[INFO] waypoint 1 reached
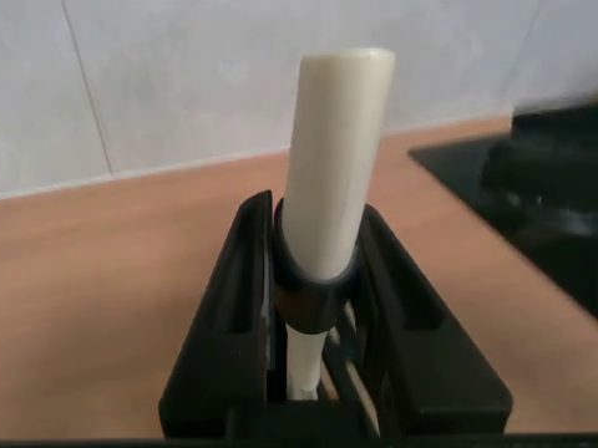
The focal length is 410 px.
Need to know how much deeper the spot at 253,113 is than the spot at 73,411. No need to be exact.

Something like 320 mm.

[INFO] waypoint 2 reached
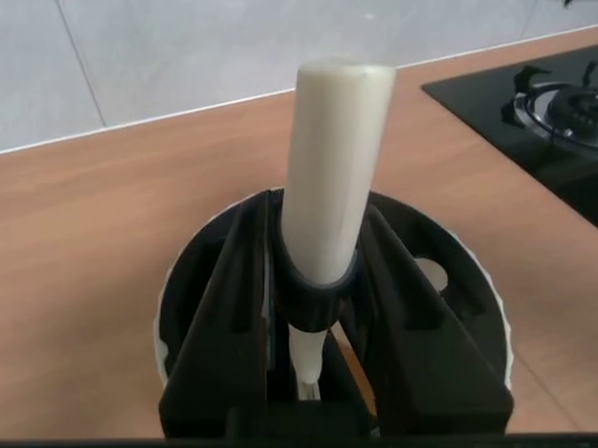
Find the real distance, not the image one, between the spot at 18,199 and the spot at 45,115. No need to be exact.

Close to 145 mm.

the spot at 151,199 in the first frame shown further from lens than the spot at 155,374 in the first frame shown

yep

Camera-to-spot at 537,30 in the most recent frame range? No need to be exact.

It's about 747 mm away.

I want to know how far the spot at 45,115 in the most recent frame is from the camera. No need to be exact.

Approximately 543 mm.

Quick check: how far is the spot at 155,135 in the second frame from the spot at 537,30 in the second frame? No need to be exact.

Roughly 691 mm in a straight line.

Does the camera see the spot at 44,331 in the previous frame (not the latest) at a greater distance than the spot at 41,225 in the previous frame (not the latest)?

nope

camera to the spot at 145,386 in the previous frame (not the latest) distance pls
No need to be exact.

The camera is 370 mm from the spot at 145,386 in the previous frame (not the latest).

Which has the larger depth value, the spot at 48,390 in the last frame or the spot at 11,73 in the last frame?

That's the spot at 11,73 in the last frame.

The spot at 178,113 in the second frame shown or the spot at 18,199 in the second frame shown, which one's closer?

The spot at 18,199 in the second frame shown, I think.

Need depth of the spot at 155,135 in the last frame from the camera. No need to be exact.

567 mm, roughly.

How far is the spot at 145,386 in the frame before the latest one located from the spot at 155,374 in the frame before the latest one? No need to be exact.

Roughly 14 mm.

